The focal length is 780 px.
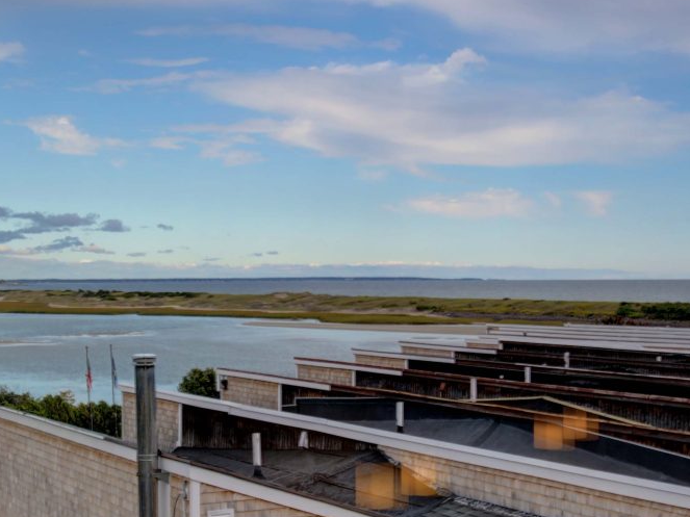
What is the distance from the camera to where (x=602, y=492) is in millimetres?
8812

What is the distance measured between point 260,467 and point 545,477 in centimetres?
430

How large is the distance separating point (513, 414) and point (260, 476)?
510 centimetres

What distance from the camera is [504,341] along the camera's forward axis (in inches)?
1184

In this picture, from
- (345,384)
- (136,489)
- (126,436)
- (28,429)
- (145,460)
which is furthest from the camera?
(345,384)

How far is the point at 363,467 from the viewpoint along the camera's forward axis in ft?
36.4

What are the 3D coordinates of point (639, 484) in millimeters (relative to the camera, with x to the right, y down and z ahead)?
(3191, 2452, 8577)

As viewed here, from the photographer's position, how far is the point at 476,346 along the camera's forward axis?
27860 mm

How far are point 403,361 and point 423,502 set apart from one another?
46.0 ft

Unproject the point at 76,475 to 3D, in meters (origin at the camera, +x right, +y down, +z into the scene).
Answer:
(-3.98, 3.23, 11.36)

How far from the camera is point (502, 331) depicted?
38.8 meters

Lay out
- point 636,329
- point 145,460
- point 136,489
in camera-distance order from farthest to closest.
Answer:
point 636,329
point 136,489
point 145,460

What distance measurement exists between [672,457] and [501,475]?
11.5 ft

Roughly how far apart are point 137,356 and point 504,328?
33.3 metres

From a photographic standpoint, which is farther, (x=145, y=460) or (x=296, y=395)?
(x=296, y=395)

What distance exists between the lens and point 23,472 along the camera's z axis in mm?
13317

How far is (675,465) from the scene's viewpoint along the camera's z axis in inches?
458

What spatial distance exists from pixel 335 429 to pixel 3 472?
687 centimetres

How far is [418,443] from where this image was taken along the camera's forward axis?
10835mm

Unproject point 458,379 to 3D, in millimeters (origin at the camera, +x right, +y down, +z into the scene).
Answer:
(2728, 2914, 18877)

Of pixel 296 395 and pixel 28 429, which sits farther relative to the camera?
pixel 296 395

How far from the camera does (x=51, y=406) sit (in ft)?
103

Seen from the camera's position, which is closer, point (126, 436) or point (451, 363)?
point (126, 436)
